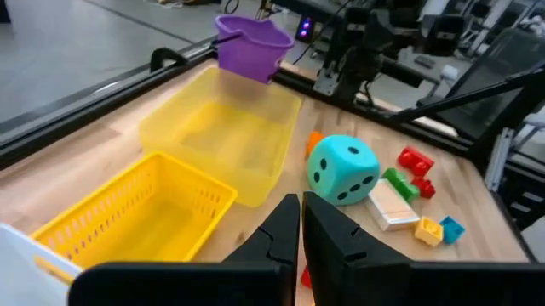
(1) If I push the yellow basket at (148, 218) from its right side, will it move toward the centre or away from the centre of the photo? Answer in JSON.
Solution: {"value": "away from the centre"}
(2) If the blue brick at (453, 229) started tipping sideways toward the teal die at (343, 166), which side of the blue brick at (453, 229), left or right as the camera sees it, would need a brace? Answer in JSON.
Solution: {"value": "left"}
(3) Suppose someone mistakenly exchanged the positions of the teal die at (343, 166) and the blue brick at (453, 229). Would the blue brick at (453, 229) end up on the left or right of the teal die at (343, 166) from this camera's view? Answer in JSON.
Solution: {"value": "left"}
